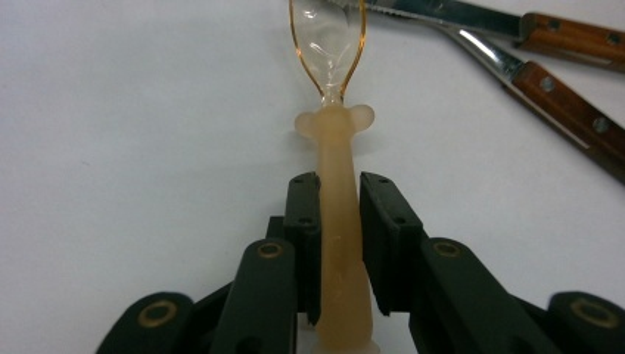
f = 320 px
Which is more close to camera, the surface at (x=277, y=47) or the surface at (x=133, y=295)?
Of the surface at (x=277, y=47) and the surface at (x=133, y=295), the one in front from the camera's view is the surface at (x=133, y=295).

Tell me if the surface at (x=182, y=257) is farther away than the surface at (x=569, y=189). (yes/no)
no

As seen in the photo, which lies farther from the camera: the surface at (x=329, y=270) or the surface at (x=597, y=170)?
Comparing how far the surface at (x=329, y=270) and the surface at (x=597, y=170) are from the camera, the farther is the surface at (x=597, y=170).

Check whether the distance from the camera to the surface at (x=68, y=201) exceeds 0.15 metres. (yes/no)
no

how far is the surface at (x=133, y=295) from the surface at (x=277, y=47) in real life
The distance from the surface at (x=277, y=47) to the surface at (x=133, y=295) is 0.102 metres.

